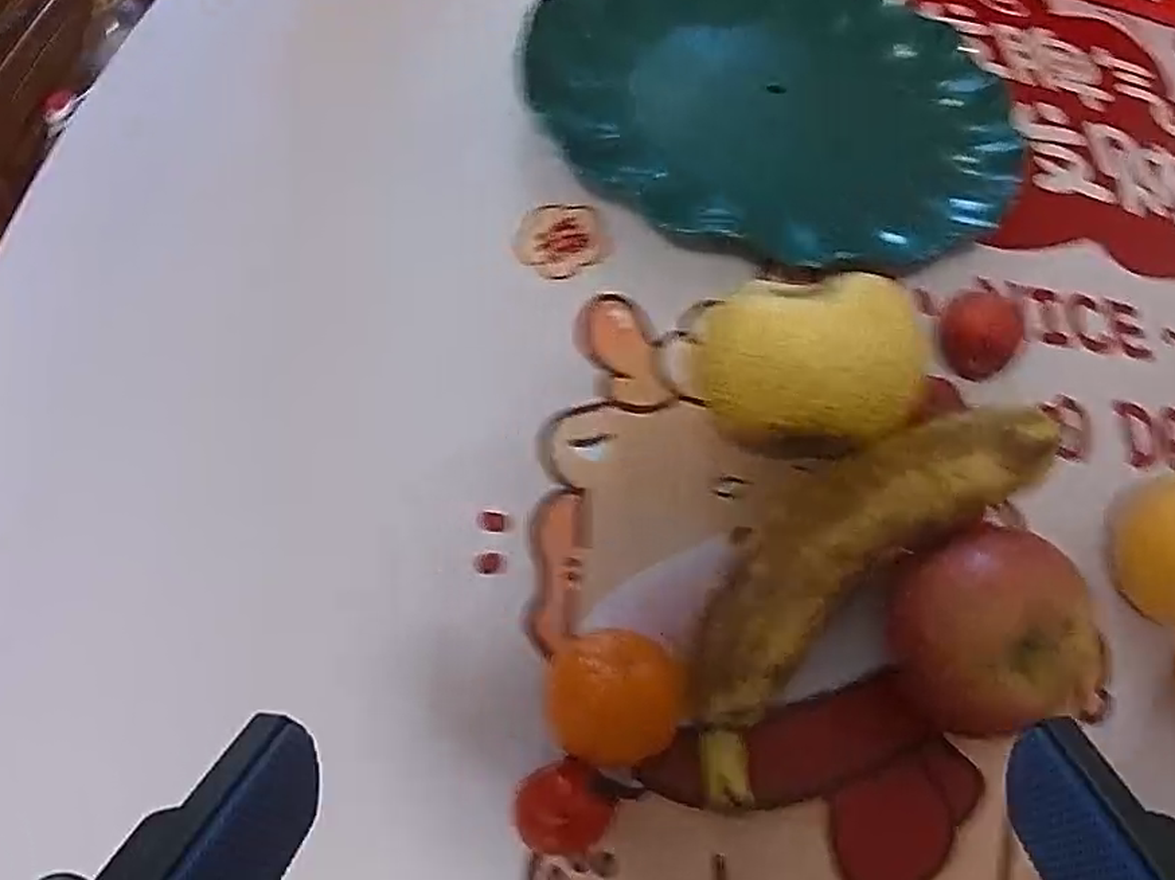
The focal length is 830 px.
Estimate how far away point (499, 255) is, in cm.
31.4
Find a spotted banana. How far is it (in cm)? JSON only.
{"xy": [861, 548], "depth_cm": 23.4}
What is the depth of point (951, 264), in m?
0.34
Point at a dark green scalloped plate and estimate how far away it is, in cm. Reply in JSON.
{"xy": [766, 105], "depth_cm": 35.8}
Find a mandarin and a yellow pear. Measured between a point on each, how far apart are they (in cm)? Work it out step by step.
Mandarin: pixel (615, 696), depth: about 21.8 cm
Yellow pear: pixel (814, 360), depth: about 23.6 cm
Gap across the image: about 10.9 cm
Depth gap = 23.6 - 21.8 = 1.8 cm
Distance = sqrt(gap across the image^2 + depth gap^2) = sqrt(10.9^2 + 1.8^2) = 11.0 cm
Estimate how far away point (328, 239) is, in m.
0.31
